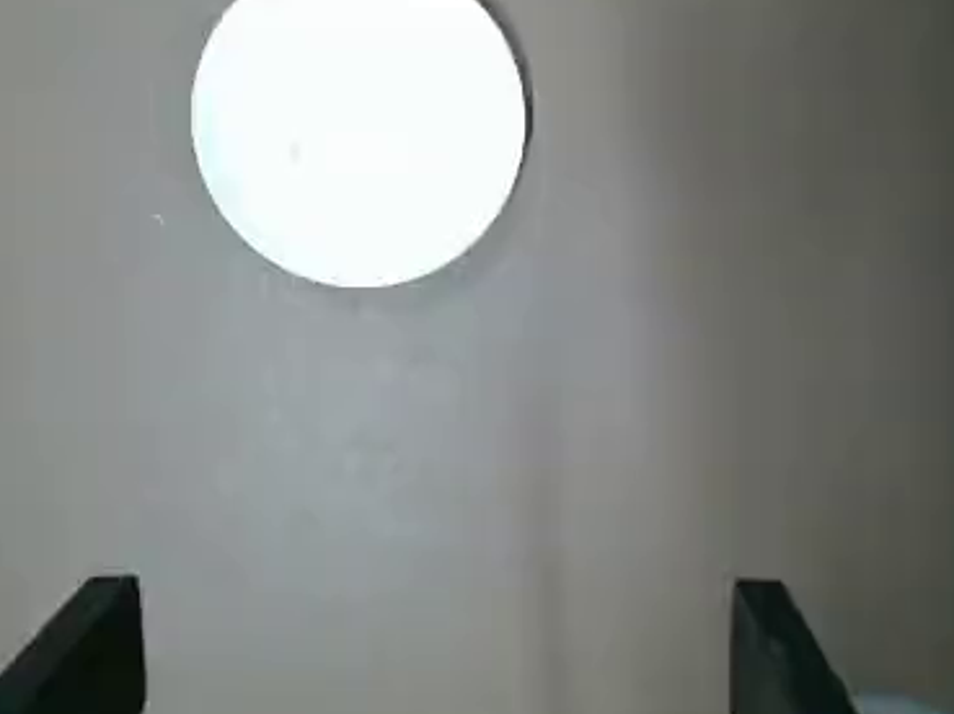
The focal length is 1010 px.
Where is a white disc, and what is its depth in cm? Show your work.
Position in the image: (355, 86)
Edges: (192, 117), (526, 117)
Apparent size = 526 - 192 = 334 px
Real size ≈ 18.7 cm
Distance = focal length × real size / apparent size = 1010 × 18.7 / 334 = 56.5 cm
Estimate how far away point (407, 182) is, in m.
0.575
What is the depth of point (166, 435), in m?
0.607
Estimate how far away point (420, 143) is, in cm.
57.1
